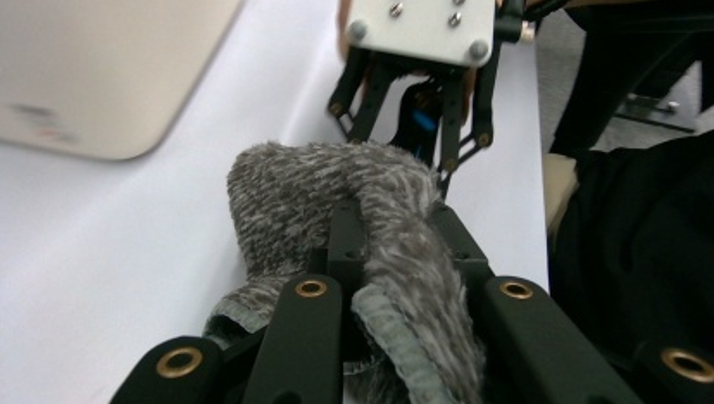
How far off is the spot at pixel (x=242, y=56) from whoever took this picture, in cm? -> 34.0
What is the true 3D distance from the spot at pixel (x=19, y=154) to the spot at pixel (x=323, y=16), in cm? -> 28.0
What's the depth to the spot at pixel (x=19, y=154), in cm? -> 27.7
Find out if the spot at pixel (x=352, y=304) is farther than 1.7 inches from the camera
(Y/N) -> Y
